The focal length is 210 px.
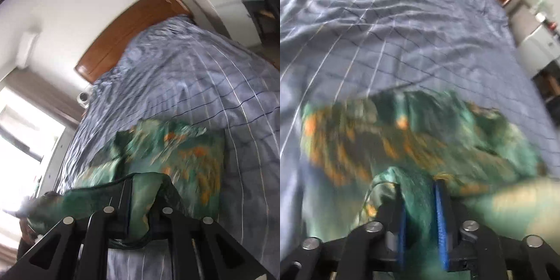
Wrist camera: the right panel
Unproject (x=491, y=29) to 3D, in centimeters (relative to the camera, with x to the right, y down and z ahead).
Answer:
(41.9, -64.4, 104.9)

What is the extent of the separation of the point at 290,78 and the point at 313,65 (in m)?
0.052

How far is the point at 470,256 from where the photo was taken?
0.066m

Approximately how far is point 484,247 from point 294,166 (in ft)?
0.772

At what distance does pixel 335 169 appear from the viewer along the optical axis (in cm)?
19.7

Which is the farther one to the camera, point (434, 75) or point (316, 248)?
point (434, 75)

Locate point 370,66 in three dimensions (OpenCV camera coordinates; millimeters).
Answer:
(-94, -140, 374)

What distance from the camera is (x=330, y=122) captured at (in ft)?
0.768

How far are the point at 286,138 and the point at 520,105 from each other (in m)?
0.661

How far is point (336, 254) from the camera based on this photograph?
2.60 inches

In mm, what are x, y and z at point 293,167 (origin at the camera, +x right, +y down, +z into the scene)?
(-154, 34, 220)

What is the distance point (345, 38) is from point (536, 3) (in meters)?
2.044

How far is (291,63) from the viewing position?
276mm

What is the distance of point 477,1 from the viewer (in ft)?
3.568

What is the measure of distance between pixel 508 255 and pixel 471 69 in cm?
59.4

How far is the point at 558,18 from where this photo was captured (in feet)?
5.352

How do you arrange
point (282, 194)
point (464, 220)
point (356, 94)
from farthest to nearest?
point (356, 94), point (282, 194), point (464, 220)

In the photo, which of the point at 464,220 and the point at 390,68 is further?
the point at 390,68

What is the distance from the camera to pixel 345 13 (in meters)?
0.414

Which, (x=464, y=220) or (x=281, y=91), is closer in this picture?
(x=464, y=220)

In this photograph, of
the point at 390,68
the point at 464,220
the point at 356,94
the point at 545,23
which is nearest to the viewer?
the point at 464,220

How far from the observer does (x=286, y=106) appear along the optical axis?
0.245m

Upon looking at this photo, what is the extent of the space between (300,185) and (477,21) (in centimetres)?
114.3
